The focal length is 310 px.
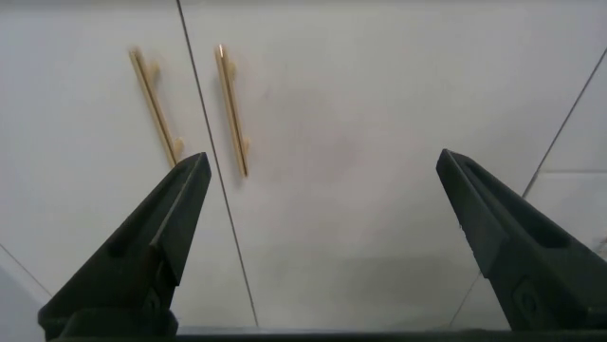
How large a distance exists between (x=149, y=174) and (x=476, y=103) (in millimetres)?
395

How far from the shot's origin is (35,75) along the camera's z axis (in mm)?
313

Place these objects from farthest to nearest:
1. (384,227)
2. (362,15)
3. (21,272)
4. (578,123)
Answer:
(21,272), (384,227), (578,123), (362,15)

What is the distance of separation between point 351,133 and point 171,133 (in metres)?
0.21

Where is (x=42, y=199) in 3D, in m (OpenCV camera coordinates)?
(-0.369, 0.037, 0.435)

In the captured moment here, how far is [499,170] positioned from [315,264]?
311 mm

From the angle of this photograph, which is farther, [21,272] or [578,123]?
[21,272]

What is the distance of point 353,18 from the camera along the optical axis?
0.885 feet

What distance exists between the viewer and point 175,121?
34.4cm

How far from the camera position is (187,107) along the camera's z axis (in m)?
0.33

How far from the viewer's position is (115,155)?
14.91 inches

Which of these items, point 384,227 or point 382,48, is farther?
point 384,227

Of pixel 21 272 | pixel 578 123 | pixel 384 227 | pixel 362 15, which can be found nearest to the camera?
pixel 362 15

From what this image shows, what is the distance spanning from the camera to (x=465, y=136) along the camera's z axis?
34.9 cm

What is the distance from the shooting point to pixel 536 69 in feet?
0.97

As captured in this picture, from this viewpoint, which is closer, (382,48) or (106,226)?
(382,48)

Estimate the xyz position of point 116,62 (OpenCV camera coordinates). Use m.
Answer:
(-0.182, -0.109, 0.300)

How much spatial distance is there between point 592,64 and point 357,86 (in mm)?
224

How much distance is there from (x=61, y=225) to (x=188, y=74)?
35.5 centimetres

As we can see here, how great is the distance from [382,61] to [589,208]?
14.74 inches

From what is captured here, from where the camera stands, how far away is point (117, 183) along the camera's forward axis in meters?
0.41

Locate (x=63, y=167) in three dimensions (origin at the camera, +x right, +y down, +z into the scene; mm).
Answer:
(-308, -8, 395)

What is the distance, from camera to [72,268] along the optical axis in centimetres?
55.7
